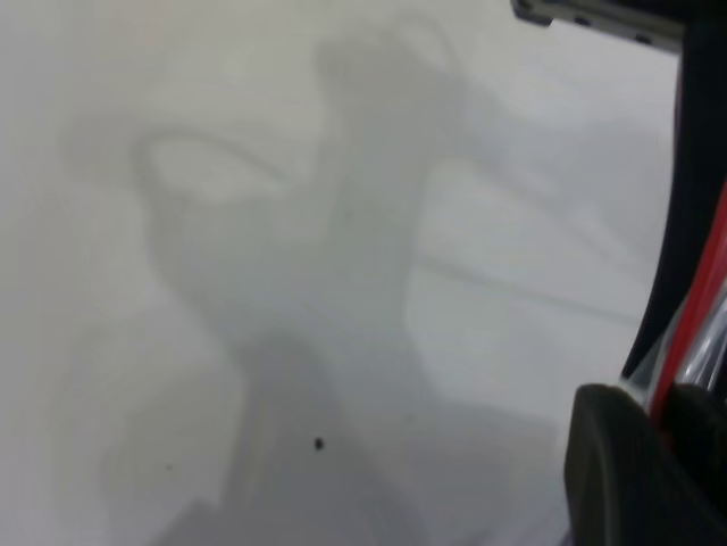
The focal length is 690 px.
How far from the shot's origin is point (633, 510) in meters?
0.09

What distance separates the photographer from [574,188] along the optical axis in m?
0.43

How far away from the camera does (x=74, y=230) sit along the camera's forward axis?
274 mm

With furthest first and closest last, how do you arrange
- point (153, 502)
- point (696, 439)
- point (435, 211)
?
point (435, 211) > point (153, 502) > point (696, 439)

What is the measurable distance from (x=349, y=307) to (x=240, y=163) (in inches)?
3.34

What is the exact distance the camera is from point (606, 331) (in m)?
0.40

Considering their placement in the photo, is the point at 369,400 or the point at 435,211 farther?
the point at 435,211

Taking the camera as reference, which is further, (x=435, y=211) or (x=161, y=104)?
(x=435, y=211)

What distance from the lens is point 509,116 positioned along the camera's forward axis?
1.409 ft

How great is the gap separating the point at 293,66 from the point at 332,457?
0.663ft

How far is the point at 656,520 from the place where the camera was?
8.6 cm

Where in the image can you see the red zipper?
(695, 324)

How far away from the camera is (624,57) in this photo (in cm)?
51.0

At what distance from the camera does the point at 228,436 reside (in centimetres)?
27.4

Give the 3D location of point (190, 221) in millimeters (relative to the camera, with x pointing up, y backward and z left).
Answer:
(26, -302, 78)

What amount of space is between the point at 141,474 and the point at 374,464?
3.86 inches

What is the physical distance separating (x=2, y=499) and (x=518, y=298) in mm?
260

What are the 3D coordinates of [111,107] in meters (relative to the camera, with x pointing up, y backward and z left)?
(0.075, -0.303, 0.112)
